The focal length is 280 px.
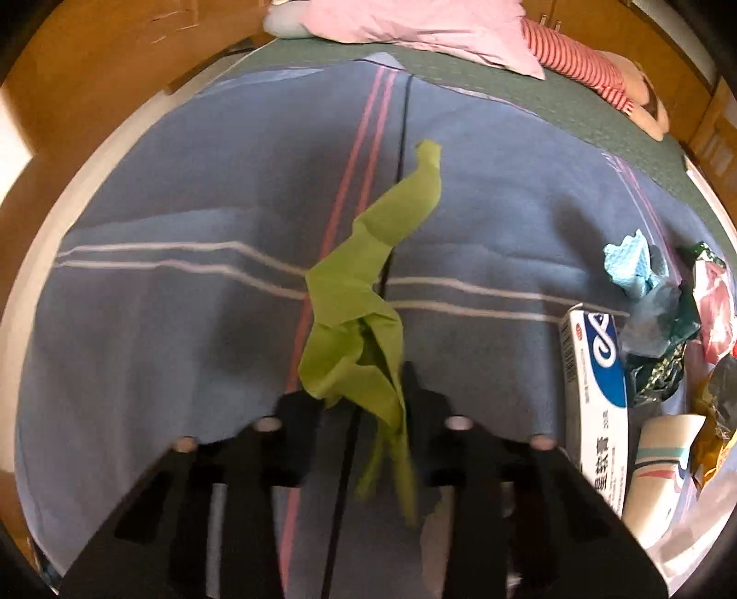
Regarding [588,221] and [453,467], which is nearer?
[453,467]

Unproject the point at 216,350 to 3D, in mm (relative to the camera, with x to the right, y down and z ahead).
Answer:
(-71, 25, 121)

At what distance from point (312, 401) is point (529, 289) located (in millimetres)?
133

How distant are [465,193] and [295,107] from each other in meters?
0.18

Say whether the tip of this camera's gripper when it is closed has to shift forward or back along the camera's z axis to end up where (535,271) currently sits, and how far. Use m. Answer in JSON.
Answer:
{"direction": "forward", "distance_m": 0.023}

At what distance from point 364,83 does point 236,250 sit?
0.759 ft

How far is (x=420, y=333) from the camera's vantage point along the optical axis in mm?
134

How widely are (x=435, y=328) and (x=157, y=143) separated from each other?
0.33 m

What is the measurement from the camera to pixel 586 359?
10.8cm

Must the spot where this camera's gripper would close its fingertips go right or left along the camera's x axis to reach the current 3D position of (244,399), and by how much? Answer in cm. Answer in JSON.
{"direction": "left", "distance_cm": 5.6}

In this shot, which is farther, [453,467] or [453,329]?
[453,329]

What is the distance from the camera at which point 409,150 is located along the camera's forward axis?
19.7 cm

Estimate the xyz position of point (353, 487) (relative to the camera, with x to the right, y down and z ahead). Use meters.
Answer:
(-0.005, 0.081, 0.103)

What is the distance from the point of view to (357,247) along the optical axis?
11.0 cm

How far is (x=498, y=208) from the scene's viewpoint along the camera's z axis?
0.17 metres

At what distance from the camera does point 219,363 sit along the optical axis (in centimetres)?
12.0

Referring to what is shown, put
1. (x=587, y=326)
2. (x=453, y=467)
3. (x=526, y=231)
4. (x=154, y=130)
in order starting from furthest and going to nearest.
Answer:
(x=154, y=130) > (x=526, y=231) > (x=587, y=326) > (x=453, y=467)

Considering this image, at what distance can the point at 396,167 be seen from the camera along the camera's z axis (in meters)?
0.19

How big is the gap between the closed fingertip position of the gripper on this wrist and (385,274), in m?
0.05

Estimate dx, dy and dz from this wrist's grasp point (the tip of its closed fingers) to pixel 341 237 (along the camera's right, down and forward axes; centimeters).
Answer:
(-1.5, -7.2, 2.8)

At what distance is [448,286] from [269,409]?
10.8 centimetres

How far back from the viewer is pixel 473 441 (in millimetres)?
72

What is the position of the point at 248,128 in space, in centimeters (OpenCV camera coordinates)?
(-10.4, -15.1, 20.3)

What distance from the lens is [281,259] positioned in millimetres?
144

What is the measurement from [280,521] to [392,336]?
98 millimetres

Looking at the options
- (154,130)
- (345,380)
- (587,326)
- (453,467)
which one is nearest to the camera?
(453,467)
